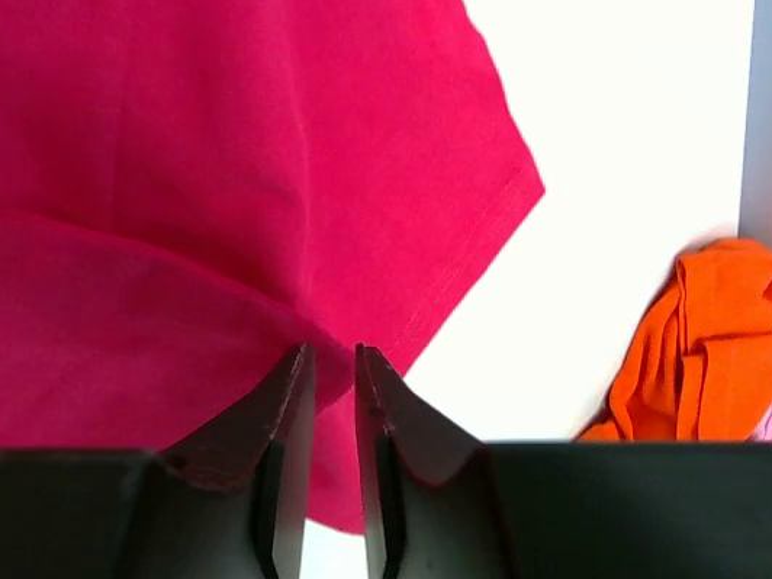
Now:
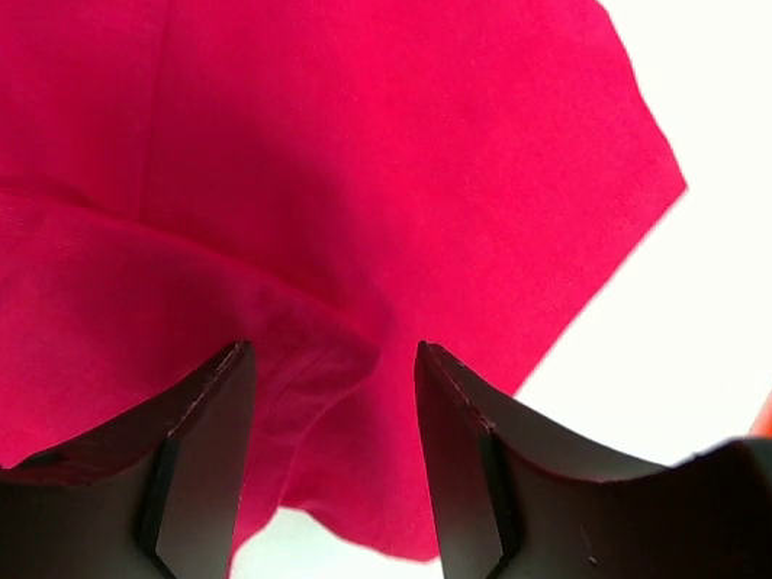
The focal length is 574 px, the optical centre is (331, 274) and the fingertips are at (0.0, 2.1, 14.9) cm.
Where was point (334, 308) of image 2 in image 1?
[271, 300]
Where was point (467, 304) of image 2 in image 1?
[371, 294]
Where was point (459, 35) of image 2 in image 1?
[364, 54]
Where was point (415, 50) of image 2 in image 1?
[329, 67]
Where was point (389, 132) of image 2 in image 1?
[307, 142]
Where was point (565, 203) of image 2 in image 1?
[448, 205]
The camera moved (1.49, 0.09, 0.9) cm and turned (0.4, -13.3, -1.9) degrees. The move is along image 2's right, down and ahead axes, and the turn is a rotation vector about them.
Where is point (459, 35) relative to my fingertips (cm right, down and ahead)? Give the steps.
Same point in image 1: (364, 54)
Lens distortion: small
Corrected for the turn = (364, 54) rotated by (-0.4, 13.3, 1.9) degrees = (509, 53)
Parallax in x = 509 − 459 = 50 px
Pixels from centre = 509 − 331 = 178 px
Depth = (focal length × move right − pixels from centre × move ahead) ÷ parallax = (574 × 1.49 − 178 × 0.9) ÷ 50 = (855.26 − 160.2) ÷ 50 = 695.06 ÷ 50 = 13.9 cm
Right of the camera = (x − centre x) × depth ÷ focal length = (459 − 331) × 13.9 ÷ 574 = 3.1 cm
Down from the camera = (y − centre y) × depth ÷ focal length = (35 − 274) × 13.9 ÷ 574 = -5.8 cm
Offset = (right, down, depth) − fingertips = (3.1, -5.8, 13.9) − (0.0, 2.1, 14.9) = (3.1, -7.9, -1.0) cm
Would closing now pinch that exact spot? no
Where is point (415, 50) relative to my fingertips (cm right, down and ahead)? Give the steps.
Same point in image 1: (329, 67)
Lens distortion: small
Corrected for the turn = (329, 67) rotated by (-0.4, 13.3, 1.9) degrees = (471, 68)
Parallax in x = 471 − 415 = 56 px
Pixels from centre = 471 − 331 = 140 px
Depth = (focal length × move right − pixels from centre × move ahead) ÷ parallax = (574 × 1.49 − 140 × 0.9) ÷ 56 = (855.26 − 126) ÷ 56 = 729.26 ÷ 56 = 13.0 cm
Right of the camera = (x − centre x) × depth ÷ focal length = (415 − 331) × 13.0 ÷ 574 = 1.9 cm
Down from the camera = (y − centre y) × depth ÷ focal length = (50 − 274) × 13.0 ÷ 574 = -5.1 cm
Offset = (right, down, depth) − fingertips = (1.9, -5.1, 13.0) − (0.0, 2.1, 14.9) = (1.9, -7.2, -1.9) cm
Would closing now pinch that exact spot? no
